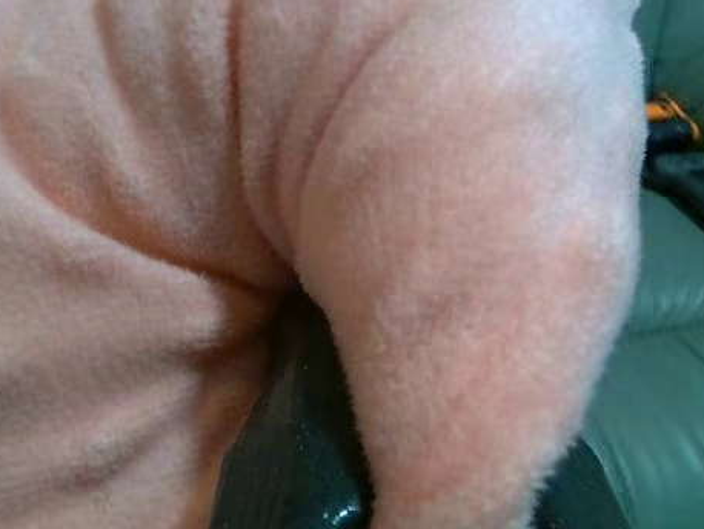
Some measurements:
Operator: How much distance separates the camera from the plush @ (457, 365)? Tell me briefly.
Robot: Roughly 2.2 inches.
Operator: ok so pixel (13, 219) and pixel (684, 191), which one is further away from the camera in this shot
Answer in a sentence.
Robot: Pixel (684, 191) lies farther out.
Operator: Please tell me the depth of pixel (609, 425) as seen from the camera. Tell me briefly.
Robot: Roughly 19.2 inches from the viewpoint.
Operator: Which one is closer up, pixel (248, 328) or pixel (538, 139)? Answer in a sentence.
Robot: Pixel (538, 139) is closer.
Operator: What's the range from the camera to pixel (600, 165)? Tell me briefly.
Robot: 2.4 inches from the camera.
